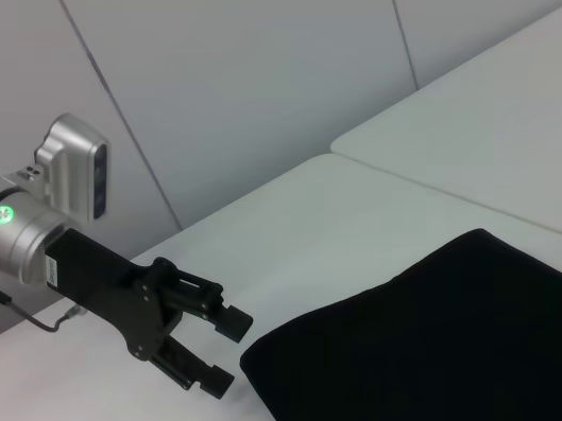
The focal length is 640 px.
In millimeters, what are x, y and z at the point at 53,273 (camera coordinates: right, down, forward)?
(-157, 43, 451)

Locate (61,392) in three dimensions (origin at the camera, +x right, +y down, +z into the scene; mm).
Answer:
(-194, 162, 578)

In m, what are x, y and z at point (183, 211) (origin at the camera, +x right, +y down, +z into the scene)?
(-0.128, 0.001, 0.847)

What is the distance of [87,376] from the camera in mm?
584

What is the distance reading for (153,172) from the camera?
32.05 inches

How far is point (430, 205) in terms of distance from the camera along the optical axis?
0.614 m

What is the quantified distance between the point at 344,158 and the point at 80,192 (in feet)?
1.261

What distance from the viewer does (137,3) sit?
0.741 metres

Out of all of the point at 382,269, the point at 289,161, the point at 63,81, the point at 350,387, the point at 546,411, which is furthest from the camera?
the point at 289,161

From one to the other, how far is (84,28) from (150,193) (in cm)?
21.1

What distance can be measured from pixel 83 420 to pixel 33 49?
407 millimetres

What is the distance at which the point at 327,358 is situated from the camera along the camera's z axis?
0.474 metres

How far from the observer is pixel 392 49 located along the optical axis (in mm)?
893

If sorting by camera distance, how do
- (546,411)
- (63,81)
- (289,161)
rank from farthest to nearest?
1. (289,161)
2. (63,81)
3. (546,411)

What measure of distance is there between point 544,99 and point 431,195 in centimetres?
20.3

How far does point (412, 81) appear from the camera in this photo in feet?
3.029

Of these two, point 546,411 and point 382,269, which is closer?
point 546,411

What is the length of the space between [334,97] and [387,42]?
0.343 feet

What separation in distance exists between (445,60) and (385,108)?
0.375 feet

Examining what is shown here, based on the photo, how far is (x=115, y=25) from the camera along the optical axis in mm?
739

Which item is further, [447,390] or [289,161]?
[289,161]

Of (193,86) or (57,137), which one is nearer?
(57,137)

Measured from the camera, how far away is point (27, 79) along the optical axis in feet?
2.366
